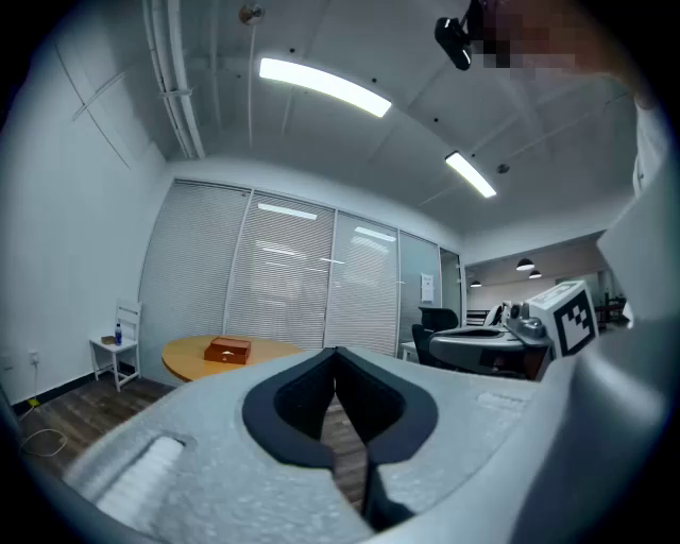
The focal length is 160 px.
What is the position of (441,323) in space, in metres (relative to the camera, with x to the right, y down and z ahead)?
(0.782, 0.409, 1.078)

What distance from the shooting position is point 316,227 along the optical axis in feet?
6.63

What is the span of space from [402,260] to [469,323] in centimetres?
252.2

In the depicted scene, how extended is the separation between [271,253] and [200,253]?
814 millimetres

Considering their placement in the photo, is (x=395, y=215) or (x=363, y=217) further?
(x=395, y=215)

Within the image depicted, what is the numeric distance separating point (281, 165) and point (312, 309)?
6.635 feet

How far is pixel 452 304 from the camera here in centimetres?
298.0

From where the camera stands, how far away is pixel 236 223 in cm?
164.5

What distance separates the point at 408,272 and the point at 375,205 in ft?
4.03

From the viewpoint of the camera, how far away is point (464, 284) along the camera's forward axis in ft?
10.47

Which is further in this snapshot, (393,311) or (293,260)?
(393,311)

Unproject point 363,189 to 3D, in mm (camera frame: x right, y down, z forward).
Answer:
(399, -1326, 2447)

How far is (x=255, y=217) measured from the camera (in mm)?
1738

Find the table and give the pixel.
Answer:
[192, 360]

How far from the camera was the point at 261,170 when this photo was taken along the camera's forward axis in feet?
6.04

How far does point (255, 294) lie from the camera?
1.61 metres

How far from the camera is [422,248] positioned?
2.76 metres

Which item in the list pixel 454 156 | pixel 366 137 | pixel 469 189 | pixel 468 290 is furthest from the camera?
pixel 468 290
